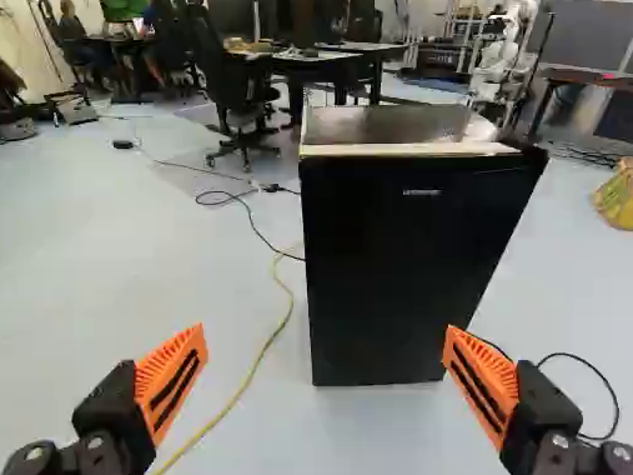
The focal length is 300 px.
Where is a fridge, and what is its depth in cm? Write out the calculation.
Location: (412, 270)
Edge pixels: (305, 247), (507, 243)
Apparent size = sqrt((507 - 305)**2 + (247 - 243)**2) = 202 px
Actual size ~ 44.6 cm
Depth = focal length * actual size / apparent size = 300 * 44.6 / 202 = 66.2 cm
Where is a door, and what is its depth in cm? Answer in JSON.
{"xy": [376, 225], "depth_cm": 61.3}
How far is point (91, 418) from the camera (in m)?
0.11
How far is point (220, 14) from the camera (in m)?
1.94
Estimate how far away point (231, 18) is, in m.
2.05
